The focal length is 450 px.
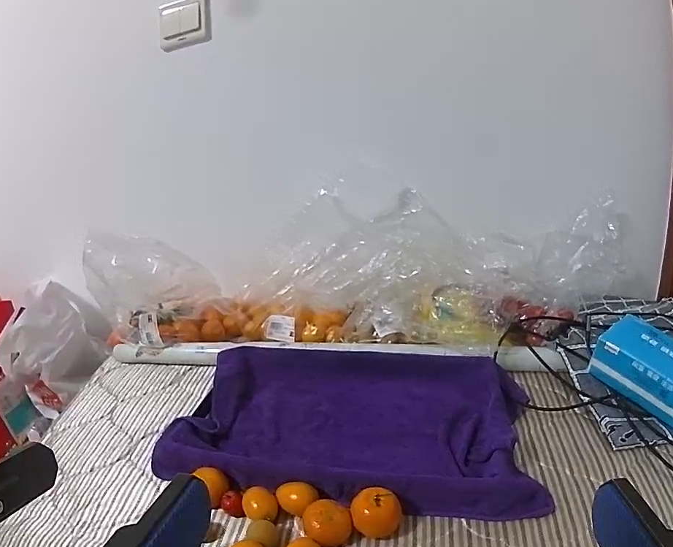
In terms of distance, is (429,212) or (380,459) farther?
(429,212)

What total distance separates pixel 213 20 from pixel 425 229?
0.476 metres

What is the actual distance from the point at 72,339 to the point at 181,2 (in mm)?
596

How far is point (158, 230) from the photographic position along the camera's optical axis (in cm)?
74.7

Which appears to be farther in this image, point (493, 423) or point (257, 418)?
point (257, 418)

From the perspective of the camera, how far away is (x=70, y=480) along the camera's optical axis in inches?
16.79

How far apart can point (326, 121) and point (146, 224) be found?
0.357 metres

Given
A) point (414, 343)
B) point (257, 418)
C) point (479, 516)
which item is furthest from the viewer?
point (414, 343)

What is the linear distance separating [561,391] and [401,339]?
0.224 metres

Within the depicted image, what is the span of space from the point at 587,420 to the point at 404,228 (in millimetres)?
371

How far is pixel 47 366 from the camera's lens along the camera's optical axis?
67.6 cm

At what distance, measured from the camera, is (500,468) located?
341 millimetres

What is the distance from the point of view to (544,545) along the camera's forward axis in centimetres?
29.1

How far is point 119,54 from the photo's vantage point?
0.650 meters

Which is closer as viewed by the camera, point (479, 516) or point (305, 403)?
point (479, 516)

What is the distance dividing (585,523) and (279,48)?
0.711 m

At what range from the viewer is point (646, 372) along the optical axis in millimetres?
389

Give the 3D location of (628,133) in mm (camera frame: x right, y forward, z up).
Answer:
(438, 574, 241)

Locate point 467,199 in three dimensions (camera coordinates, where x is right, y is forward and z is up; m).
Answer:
(0.194, 0.656, 0.115)

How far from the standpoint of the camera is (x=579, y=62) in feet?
1.818

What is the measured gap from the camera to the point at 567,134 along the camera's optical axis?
596 millimetres

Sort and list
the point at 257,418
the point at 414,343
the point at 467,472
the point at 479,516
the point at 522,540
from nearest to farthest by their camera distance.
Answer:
1. the point at 522,540
2. the point at 479,516
3. the point at 467,472
4. the point at 257,418
5. the point at 414,343

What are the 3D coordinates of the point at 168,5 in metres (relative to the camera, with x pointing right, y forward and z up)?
(-0.288, 0.613, 0.450)
